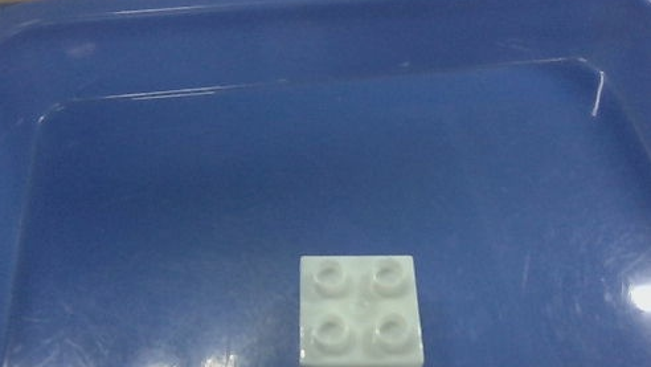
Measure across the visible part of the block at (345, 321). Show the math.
Actual span ~ 3.1 cm
Endpoints: (301, 321), (418, 321)
Span in pixels = 418 - 301 = 117 px
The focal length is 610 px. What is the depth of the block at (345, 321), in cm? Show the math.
Depth = focal length * actual span / span in pixels = 610 * 3.1 / 117 = 16.2 cm
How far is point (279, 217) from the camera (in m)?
0.202
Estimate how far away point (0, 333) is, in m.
0.177
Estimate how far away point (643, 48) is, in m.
0.227
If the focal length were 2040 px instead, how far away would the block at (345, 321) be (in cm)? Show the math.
Depth = focal length * actual span / span in pixels = 2040 * 3.1 / 117 = 54.1 cm
